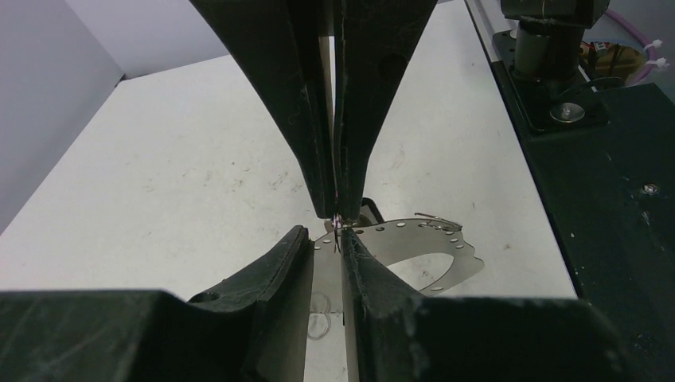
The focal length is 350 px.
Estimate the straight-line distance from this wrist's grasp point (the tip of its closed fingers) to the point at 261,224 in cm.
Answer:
23.8

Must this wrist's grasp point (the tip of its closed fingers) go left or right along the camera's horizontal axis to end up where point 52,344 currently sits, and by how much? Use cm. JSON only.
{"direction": "left", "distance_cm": 2.0}

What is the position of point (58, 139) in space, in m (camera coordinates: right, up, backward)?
(-0.519, 0.104, -0.637)

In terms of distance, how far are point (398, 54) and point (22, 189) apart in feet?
2.38

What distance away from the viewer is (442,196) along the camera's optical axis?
335mm

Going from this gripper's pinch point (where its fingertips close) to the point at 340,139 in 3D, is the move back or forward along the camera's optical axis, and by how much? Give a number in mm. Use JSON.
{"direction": "back", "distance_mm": 36}

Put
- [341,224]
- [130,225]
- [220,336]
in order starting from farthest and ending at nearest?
1. [130,225]
2. [341,224]
3. [220,336]

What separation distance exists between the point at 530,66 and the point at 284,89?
37.3 cm

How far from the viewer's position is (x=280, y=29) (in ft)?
0.27

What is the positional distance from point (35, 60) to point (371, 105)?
2.546 feet

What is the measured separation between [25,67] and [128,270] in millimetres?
479

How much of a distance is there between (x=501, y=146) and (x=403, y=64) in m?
0.30

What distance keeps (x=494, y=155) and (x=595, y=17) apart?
5.74 inches

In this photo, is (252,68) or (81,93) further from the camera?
(81,93)

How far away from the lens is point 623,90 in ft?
1.15

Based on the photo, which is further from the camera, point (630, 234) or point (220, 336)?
point (630, 234)

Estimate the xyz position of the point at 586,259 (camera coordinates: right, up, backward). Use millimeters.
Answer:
(193, -49, -262)

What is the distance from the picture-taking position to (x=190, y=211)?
0.42 m

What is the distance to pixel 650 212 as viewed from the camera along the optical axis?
26.8 cm

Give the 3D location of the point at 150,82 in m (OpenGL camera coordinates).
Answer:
(-0.374, 0.228, -0.691)

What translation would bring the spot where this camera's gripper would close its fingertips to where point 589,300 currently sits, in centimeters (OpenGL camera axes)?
(18.8, -5.9, -9.6)

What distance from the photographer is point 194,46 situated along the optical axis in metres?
0.72

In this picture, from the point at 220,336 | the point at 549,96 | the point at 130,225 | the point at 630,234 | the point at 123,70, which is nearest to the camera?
the point at 220,336

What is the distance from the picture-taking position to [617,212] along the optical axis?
0.28 meters

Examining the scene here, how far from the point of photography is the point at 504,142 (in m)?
0.35

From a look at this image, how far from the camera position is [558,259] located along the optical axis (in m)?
0.27

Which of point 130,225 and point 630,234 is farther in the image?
point 130,225
